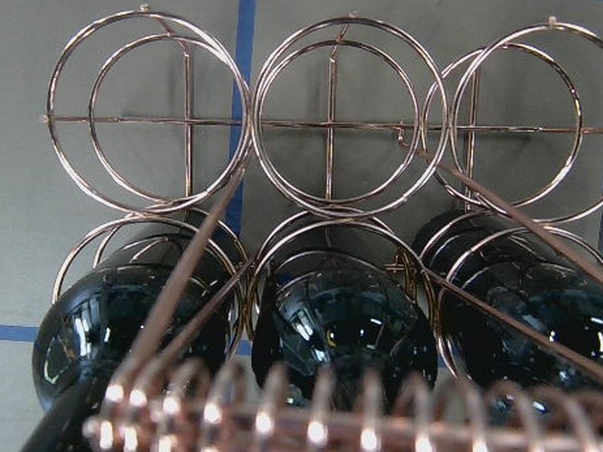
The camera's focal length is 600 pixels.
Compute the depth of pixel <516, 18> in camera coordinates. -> Close to 36.6 centimetres.
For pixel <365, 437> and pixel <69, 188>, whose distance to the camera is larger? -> Probably pixel <69, 188>.
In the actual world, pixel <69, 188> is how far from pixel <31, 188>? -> Approximately 2.3 centimetres.
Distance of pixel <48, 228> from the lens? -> 37.8 centimetres, roughly.
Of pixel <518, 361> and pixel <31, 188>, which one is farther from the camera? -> Pixel <31, 188> is the farther one.
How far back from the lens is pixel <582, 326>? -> Somewhere near 21.3 centimetres.
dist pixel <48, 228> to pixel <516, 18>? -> About 31.7 centimetres apart.
